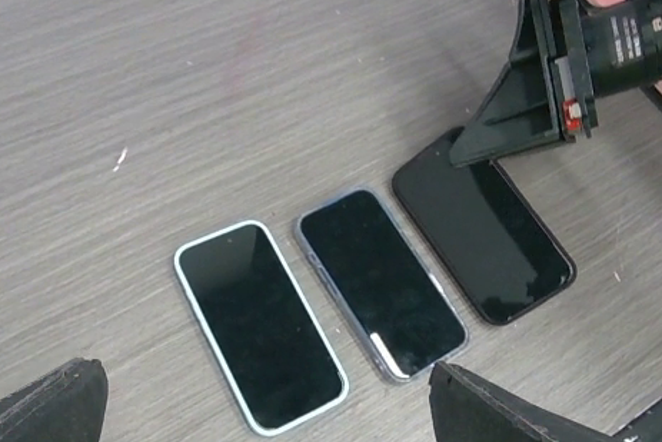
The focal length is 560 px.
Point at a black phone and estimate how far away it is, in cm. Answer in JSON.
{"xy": [509, 265], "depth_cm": 44.9}
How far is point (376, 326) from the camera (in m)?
0.413
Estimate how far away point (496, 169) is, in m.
0.473
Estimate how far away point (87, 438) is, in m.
0.135
